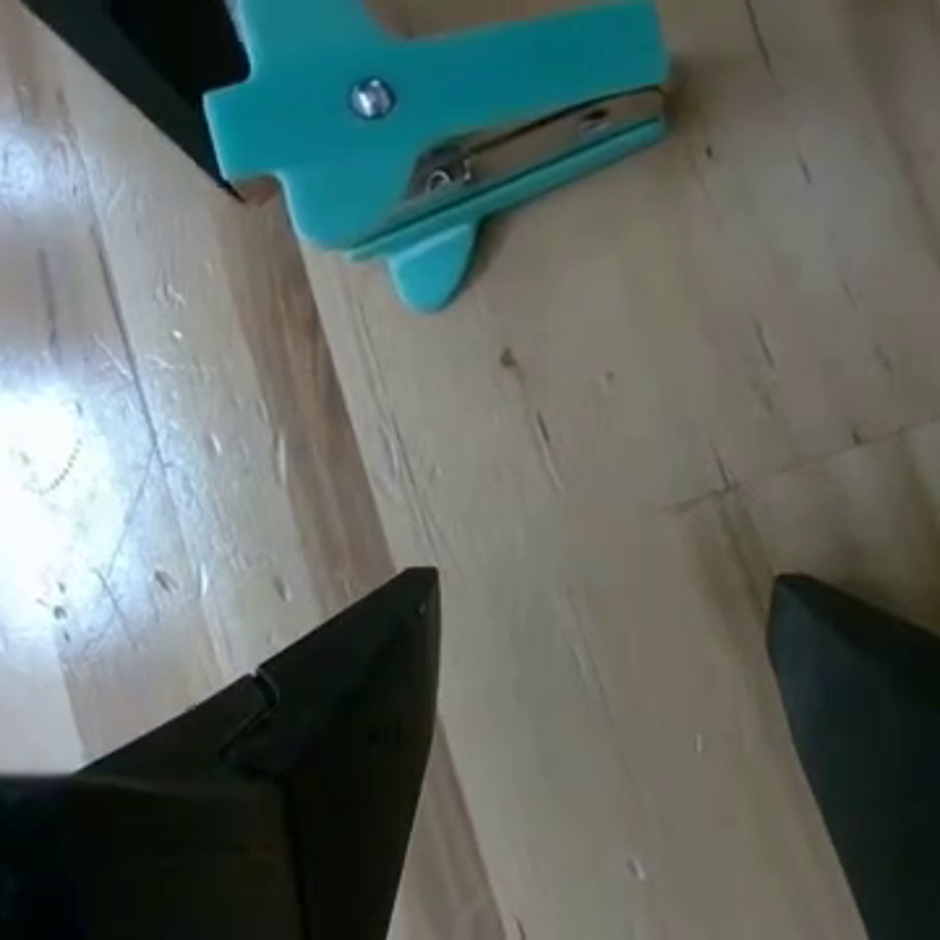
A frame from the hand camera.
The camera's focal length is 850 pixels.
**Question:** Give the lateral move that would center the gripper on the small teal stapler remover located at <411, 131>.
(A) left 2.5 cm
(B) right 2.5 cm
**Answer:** A

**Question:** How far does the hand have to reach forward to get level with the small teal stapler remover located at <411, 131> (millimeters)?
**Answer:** 8 mm.

